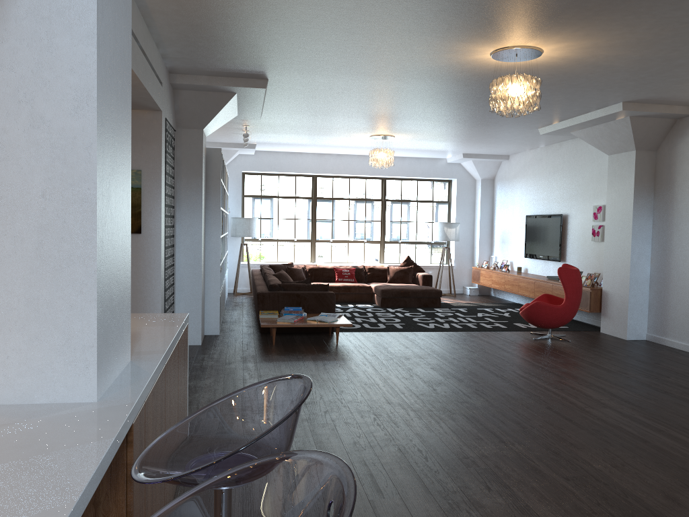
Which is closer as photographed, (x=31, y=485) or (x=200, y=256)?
(x=31, y=485)

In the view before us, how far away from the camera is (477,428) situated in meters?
4.35

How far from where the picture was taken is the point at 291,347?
23.3 feet

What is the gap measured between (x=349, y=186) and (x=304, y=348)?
266 inches

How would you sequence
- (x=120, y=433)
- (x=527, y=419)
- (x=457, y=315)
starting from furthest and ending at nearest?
1. (x=457, y=315)
2. (x=527, y=419)
3. (x=120, y=433)

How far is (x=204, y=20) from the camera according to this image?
4546 millimetres

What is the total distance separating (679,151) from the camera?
297 inches

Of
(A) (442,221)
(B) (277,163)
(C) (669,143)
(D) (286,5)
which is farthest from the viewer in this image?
(A) (442,221)

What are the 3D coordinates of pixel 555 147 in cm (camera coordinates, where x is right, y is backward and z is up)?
(373, -1054, 197)

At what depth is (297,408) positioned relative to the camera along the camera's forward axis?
59.0 inches

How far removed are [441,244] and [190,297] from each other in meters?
7.75

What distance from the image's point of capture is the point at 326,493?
3.62ft

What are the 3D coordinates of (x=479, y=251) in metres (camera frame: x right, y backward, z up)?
(2.97, -13.13, 0.16)

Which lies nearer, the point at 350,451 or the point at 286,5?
the point at 350,451

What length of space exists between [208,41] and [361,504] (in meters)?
3.89

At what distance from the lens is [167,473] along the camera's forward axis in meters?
1.56

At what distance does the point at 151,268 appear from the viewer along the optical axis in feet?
18.8

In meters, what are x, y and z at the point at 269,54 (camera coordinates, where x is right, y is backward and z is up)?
(-0.68, -5.43, 1.85)

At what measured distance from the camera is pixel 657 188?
26.0 ft

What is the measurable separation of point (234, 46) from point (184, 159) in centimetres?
209

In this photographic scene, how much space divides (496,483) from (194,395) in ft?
8.79

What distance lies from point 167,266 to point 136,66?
7.78 ft

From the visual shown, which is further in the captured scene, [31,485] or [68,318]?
[68,318]
